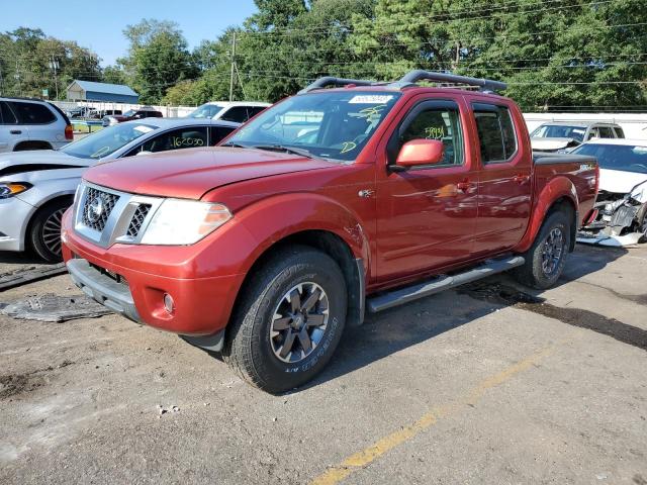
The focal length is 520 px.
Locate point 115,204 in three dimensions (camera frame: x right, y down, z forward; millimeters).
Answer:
(-1225, -223, 3094)

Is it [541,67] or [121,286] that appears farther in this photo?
[541,67]

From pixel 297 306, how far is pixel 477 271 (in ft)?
6.83

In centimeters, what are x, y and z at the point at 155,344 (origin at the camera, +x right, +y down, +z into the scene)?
(-125, 76, 390)

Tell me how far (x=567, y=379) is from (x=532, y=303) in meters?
1.69

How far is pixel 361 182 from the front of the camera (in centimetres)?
348

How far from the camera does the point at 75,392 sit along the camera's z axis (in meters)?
3.20

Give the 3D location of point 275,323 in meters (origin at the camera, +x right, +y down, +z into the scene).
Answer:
(-0.29, 0.48, 3.12)

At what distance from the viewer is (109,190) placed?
319 centimetres

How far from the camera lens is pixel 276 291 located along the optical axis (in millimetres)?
3023

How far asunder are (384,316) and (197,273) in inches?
94.5

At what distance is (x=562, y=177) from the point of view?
18.2 ft

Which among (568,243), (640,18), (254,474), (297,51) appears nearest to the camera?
(254,474)

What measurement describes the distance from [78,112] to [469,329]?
6353 centimetres

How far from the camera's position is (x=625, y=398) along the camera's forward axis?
349 cm

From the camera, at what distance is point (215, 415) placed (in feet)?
9.95

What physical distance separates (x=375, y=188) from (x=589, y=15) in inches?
1366

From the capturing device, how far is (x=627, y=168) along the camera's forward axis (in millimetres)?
9078

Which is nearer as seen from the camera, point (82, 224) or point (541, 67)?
point (82, 224)

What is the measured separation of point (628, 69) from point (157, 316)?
118 ft

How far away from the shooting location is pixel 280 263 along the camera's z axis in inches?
121

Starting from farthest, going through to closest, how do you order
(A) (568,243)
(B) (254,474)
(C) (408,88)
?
(A) (568,243) → (C) (408,88) → (B) (254,474)

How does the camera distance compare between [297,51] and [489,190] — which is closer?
[489,190]
